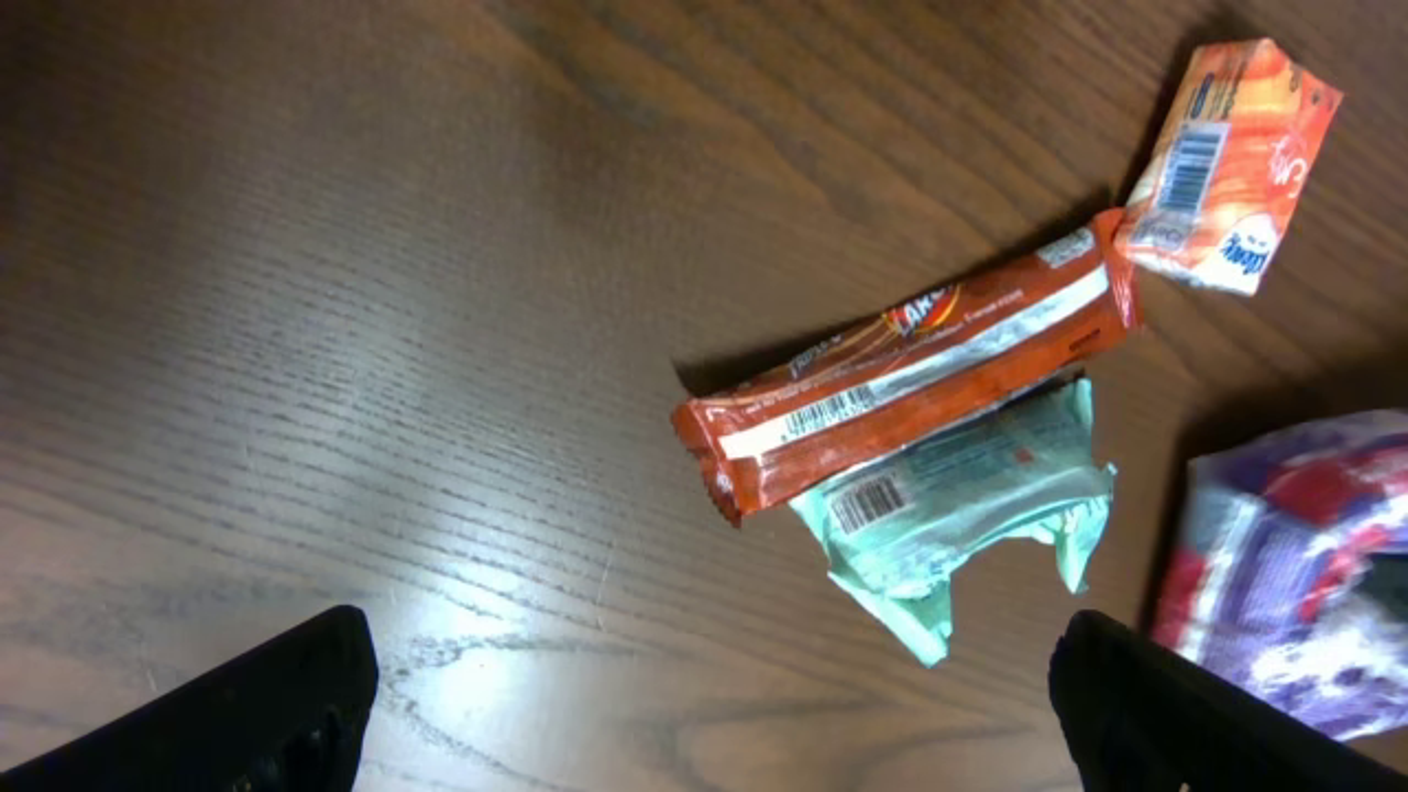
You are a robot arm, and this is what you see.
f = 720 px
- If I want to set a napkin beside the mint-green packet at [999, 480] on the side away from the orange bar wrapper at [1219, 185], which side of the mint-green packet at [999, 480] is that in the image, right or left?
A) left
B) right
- A
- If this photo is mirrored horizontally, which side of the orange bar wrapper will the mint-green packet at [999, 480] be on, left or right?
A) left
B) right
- B
